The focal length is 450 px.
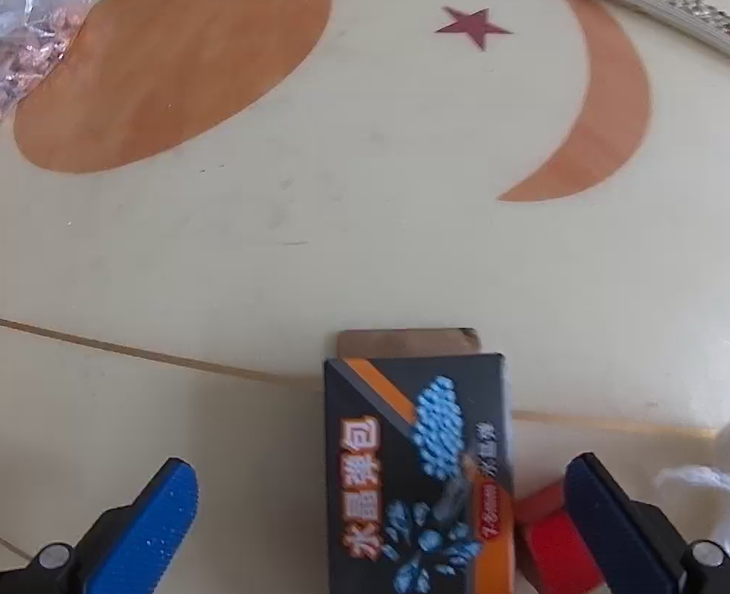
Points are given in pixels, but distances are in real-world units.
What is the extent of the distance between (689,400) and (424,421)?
113 mm

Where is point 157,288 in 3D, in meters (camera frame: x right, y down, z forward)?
(-0.082, -0.004, 0.165)

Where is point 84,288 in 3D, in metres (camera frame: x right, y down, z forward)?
(-0.121, -0.006, 0.167)

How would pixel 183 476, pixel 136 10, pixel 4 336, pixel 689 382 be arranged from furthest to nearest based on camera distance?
pixel 136 10, pixel 4 336, pixel 689 382, pixel 183 476

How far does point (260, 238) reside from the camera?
16.8 centimetres

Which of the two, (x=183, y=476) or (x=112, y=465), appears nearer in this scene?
(x=183, y=476)

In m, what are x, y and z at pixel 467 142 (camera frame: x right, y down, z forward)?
(0.042, -0.065, 0.177)

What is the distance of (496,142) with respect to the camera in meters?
0.18

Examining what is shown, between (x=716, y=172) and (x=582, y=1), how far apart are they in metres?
0.13

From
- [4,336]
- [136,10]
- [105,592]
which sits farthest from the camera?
[136,10]

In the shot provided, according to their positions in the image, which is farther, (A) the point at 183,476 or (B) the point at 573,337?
(B) the point at 573,337

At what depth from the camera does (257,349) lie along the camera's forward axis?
155mm

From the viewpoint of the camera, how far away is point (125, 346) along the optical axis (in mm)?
158

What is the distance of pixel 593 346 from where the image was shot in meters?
0.15

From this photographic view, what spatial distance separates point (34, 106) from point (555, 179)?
0.980ft

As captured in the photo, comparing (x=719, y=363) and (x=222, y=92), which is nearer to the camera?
(x=719, y=363)

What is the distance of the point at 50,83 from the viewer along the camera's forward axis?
21.5 centimetres

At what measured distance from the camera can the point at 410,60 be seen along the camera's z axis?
0.637ft

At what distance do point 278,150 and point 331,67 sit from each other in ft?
0.17

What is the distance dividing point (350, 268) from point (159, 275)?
0.08 m

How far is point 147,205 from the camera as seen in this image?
177 millimetres

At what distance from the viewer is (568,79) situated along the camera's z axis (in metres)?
0.19

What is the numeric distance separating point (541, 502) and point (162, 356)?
0.462 ft
